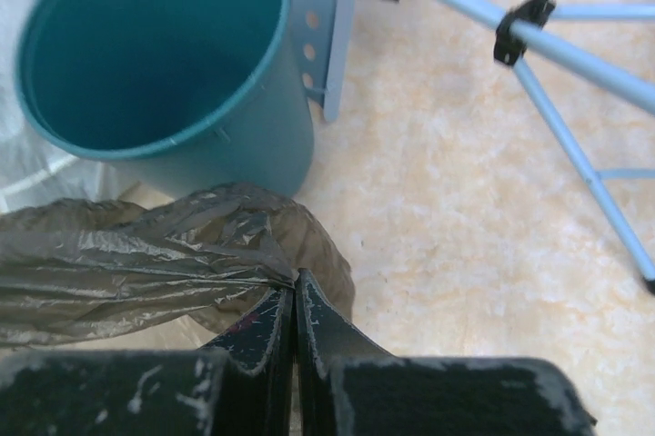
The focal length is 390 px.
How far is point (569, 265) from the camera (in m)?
0.457
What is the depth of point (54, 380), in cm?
3.2
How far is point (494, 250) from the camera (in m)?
0.478
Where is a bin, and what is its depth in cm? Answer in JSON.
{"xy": [184, 109], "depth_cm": 54.5}
